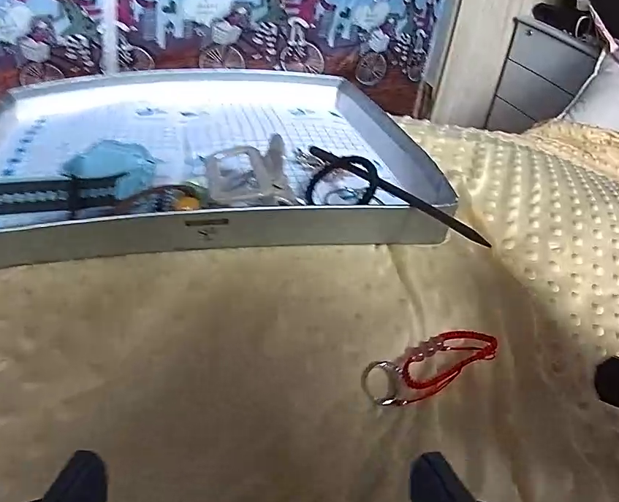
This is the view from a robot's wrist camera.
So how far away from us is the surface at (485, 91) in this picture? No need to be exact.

Around 124 cm.

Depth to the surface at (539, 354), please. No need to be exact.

It's about 25 cm away.

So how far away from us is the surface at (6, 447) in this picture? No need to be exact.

Around 13 cm.

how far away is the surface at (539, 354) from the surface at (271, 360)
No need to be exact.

Roughly 17 cm.

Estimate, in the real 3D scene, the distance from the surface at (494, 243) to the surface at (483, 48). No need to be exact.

~107 cm

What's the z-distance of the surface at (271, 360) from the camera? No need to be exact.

Its depth is about 20 cm.

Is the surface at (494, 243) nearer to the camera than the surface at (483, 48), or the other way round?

I'd say the surface at (494, 243).

